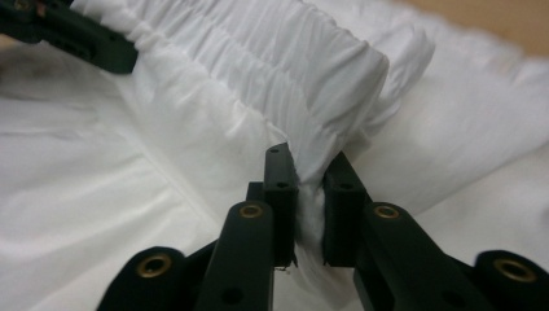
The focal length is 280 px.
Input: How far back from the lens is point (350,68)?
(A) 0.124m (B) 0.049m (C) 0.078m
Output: C
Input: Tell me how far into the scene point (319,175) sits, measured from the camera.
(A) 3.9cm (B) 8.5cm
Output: B
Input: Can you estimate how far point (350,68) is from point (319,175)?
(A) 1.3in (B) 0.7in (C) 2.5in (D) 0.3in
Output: A
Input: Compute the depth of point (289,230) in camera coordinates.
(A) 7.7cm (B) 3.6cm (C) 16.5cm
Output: A
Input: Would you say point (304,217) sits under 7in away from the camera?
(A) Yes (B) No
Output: A
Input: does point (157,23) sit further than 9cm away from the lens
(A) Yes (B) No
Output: A
